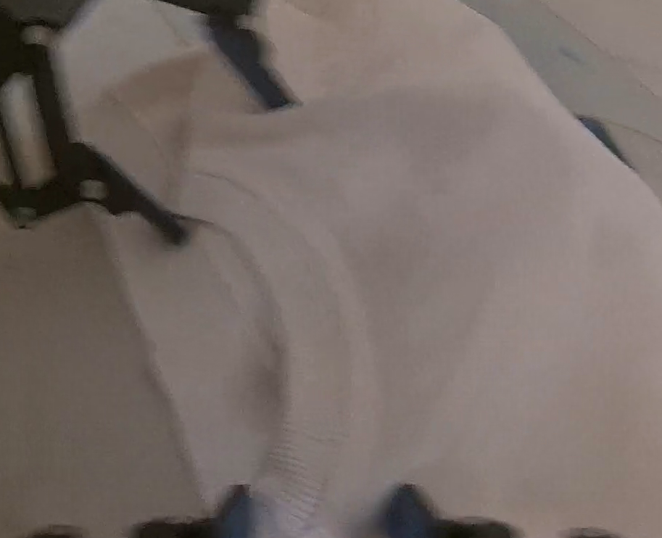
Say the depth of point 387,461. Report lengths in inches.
Depth: 6.0 inches.
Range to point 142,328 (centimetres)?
Roughly 21.8 centimetres.
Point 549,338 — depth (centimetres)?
Maybe 17.0 centimetres.
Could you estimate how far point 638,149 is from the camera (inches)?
I'd estimate 11.6 inches.
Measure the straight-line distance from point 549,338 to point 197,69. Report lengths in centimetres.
Around 24.5 centimetres.
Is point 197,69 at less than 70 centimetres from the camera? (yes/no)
Yes
